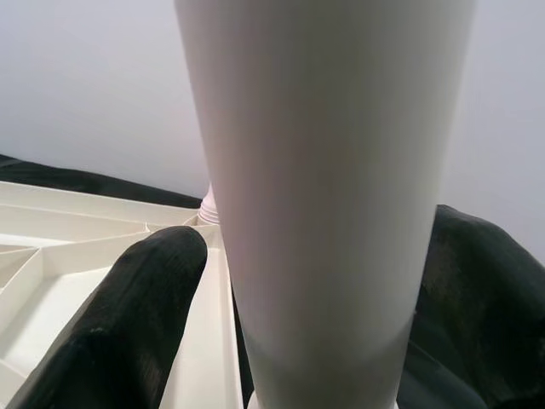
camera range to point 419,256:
65 mm
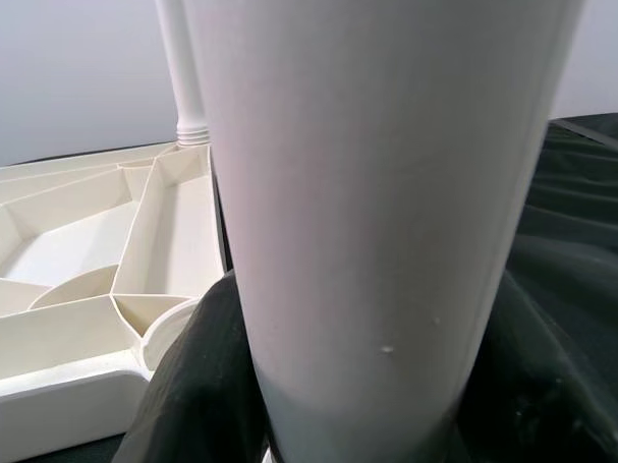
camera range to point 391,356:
53 mm
